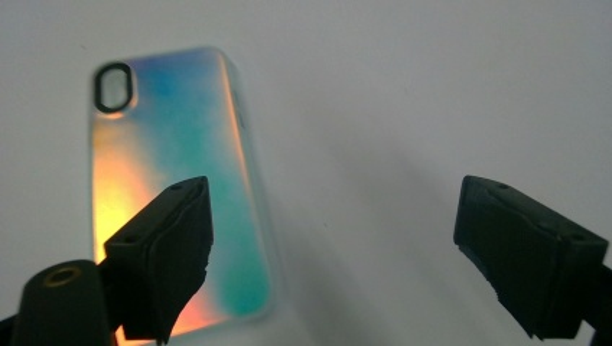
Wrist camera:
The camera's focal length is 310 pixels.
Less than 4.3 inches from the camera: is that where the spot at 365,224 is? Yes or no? No.
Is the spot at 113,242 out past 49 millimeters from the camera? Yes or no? Yes.
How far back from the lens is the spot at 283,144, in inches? 6.9 inches.
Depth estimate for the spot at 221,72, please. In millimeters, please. 188 millimeters.
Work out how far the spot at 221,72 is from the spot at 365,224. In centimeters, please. 12.2 centimeters.
